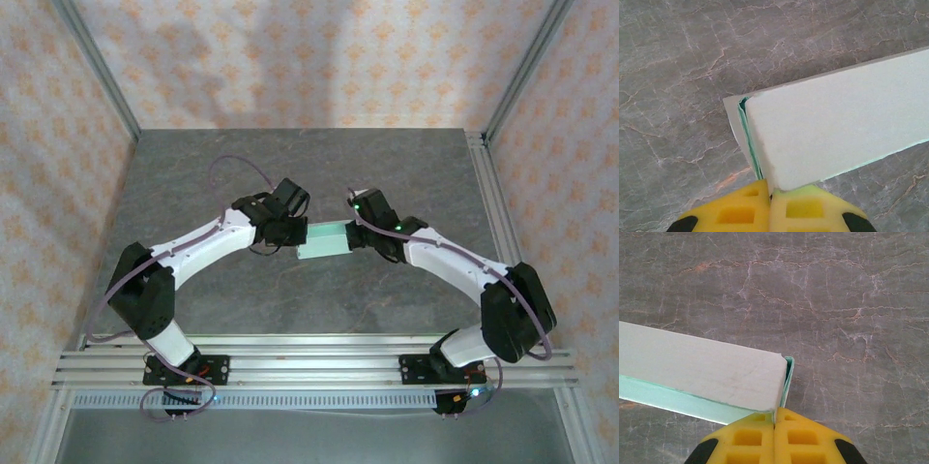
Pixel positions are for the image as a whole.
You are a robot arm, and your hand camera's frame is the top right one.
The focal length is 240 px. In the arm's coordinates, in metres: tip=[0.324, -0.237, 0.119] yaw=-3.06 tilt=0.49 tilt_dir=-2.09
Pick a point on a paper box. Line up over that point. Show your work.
Paper box: pixel (862, 116)
Where the gripper would land: (734, 134)
Offset right in the image ≈ 0.039 m
Offset up in the image ≈ 0.026 m
Image right, in the arm's axes = (cos(yaw), sin(yaw)) = (cos(-3.06), sin(-3.06)) = (-0.997, -0.082)
Image up, in the arm's axes = (-sin(yaw), cos(yaw)) = (0.082, -0.997)
Move = offset right × image right + offset up × image up = 0.039 × (-0.997, -0.082) + 0.026 × (0.082, -0.997) = (-0.037, -0.029) m
Target = tip + move = (0.324, -0.237) + (-0.037, -0.029) = (0.287, -0.266) m
Distance to move = √((-0.037)² + (-0.029)²) = 0.047 m
Lined up before moving (within 0.02 m)? 0.047 ≥ 0.02, so no
